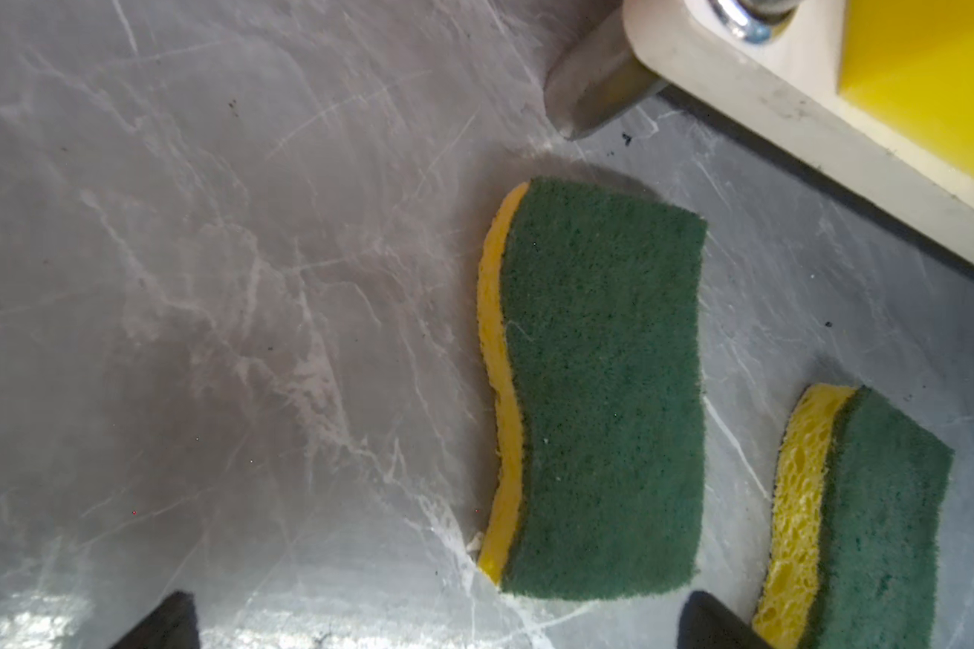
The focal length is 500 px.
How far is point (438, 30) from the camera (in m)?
0.16
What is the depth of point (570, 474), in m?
0.14
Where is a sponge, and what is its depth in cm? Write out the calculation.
Location: (589, 267)
Edges: (492, 388), (699, 390)
Size in pixels = √((699 − 492)² + (390 − 388)²) = 207 px
Physical size ≈ 6.6 cm
Depth = focal length × physical size / size in pixels = 500 × 6.6 / 207 = 15.9 cm
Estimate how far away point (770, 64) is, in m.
0.12
